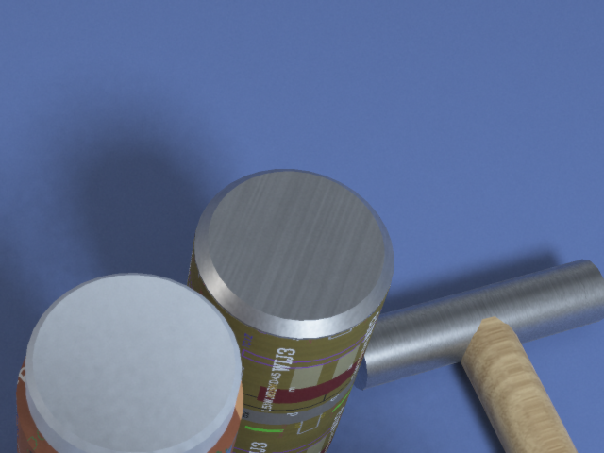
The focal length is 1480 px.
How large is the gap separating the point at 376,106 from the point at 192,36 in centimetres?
9.1

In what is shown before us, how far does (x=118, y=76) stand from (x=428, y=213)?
152 mm

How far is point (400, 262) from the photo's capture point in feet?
2.071

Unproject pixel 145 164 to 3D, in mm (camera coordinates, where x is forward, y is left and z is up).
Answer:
(640, 67, 27)

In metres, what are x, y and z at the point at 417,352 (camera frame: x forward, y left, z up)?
(0.581, -0.045, -0.049)

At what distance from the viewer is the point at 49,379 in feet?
1.331

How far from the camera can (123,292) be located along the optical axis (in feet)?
1.394

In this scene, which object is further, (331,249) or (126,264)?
(126,264)

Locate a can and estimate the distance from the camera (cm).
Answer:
(293, 298), 46.9 cm

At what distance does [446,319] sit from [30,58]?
225mm

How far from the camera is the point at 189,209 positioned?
2.068 feet

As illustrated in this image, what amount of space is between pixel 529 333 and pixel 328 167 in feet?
0.390

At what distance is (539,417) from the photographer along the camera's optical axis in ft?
1.868

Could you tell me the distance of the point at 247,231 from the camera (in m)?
0.480

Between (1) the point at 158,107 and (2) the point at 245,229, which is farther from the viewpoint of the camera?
(1) the point at 158,107

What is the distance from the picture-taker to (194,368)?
414mm

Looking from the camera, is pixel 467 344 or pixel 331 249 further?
pixel 467 344

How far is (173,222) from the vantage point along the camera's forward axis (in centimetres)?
62.5
